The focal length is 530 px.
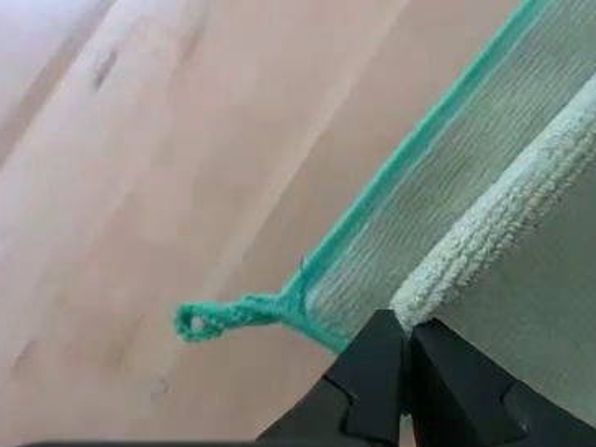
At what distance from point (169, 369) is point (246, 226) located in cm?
4.8

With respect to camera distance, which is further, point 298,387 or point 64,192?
point 64,192

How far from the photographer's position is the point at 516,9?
154 millimetres

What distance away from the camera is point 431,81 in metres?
0.159

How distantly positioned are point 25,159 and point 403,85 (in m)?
0.124

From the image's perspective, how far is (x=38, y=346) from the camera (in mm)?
173

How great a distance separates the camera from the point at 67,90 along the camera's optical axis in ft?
0.607

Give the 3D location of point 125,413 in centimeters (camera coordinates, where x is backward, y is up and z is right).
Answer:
(-16.3, -5.7, -5.1)

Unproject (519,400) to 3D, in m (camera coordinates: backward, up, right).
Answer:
(-0.064, -0.023, 0.028)

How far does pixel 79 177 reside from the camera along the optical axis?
17.9 cm

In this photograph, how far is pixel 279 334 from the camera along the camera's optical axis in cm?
15.7

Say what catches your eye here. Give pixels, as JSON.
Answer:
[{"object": "teal hem", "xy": [393, 177]}]

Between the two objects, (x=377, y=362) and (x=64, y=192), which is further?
(x=64, y=192)

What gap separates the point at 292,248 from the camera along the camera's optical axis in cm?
16.0

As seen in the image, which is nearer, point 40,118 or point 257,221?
point 257,221

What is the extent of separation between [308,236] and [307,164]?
0.87 inches

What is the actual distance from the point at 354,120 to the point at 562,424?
11.9 centimetres

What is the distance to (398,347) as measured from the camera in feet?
0.275
